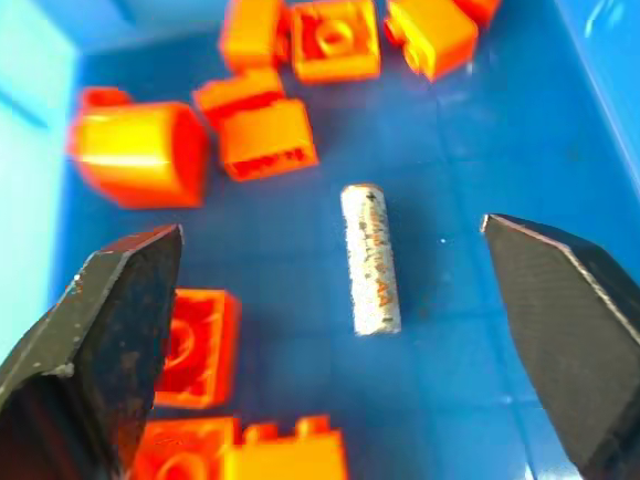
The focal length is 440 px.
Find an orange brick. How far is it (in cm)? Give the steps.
Position in the image: (335, 34)
Endpoints: (292, 44), (377, 35)
Span in the image = √((377 - 292)² + (44 - 35)²) = 85 px
True span ≈ 3.1 cm
Depth = focal length × true span / span in the image = 440 × 3.1 / 85 = 16.0 cm
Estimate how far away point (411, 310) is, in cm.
13.5
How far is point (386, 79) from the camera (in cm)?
16.2
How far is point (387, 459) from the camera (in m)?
0.120
